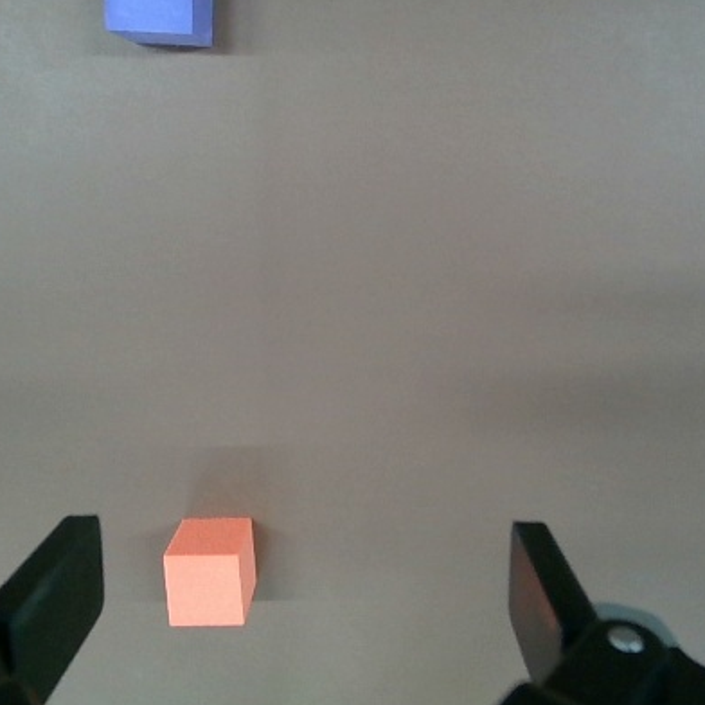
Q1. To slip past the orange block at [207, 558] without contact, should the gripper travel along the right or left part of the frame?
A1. right

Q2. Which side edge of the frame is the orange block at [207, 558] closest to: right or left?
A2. left

